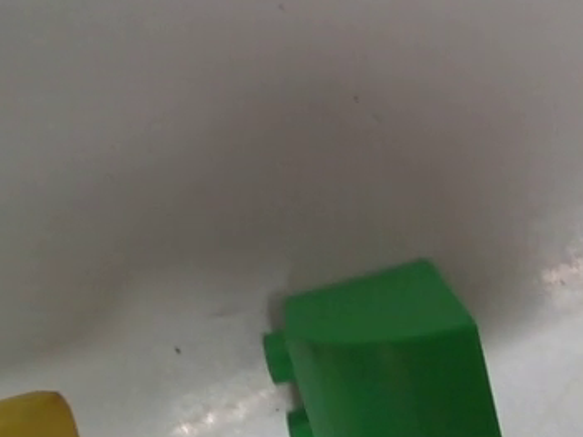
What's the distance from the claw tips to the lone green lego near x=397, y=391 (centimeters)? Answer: About 0.7 cm from the lone green lego near x=397, y=391.
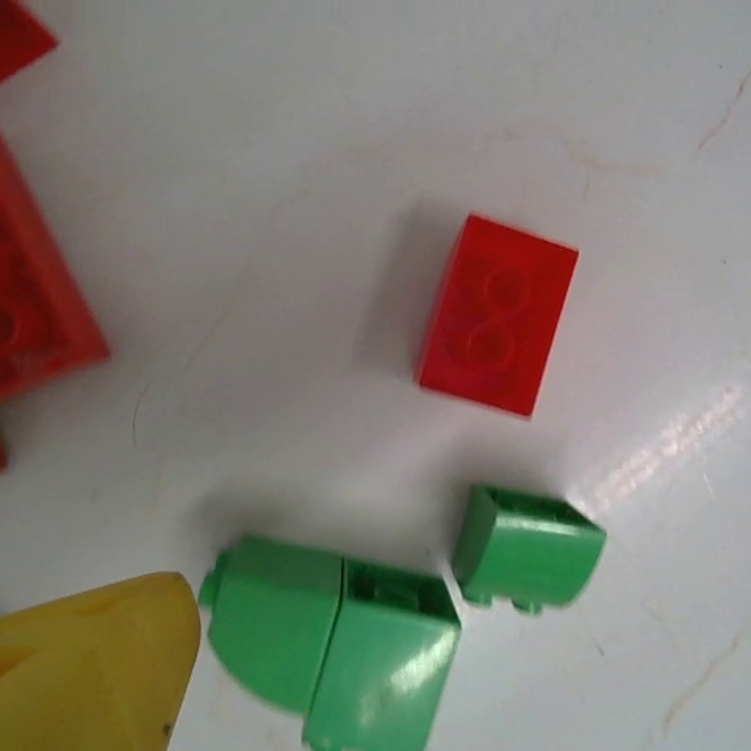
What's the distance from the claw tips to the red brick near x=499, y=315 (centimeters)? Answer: About 8.7 cm from the red brick near x=499, y=315.
